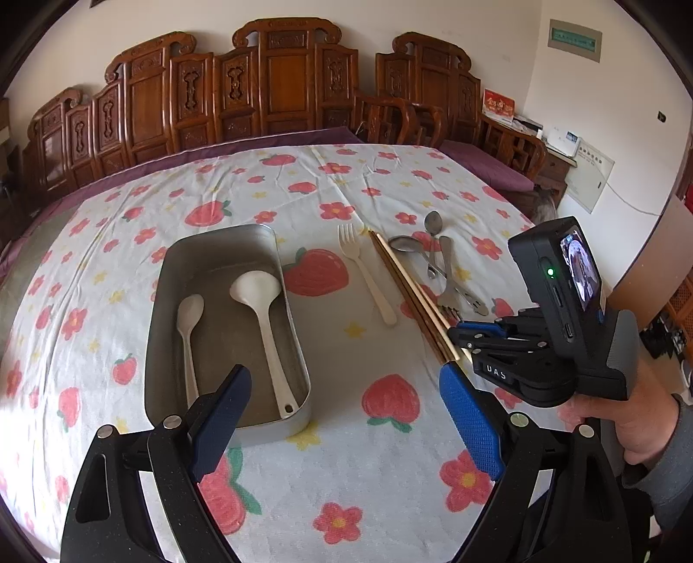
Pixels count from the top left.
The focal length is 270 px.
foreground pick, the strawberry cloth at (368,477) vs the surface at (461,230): the strawberry cloth at (368,477)
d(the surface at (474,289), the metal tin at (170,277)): 35.1 cm
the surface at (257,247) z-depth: 28.7 cm
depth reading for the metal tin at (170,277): 23.2 cm
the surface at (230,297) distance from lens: 26.6 cm
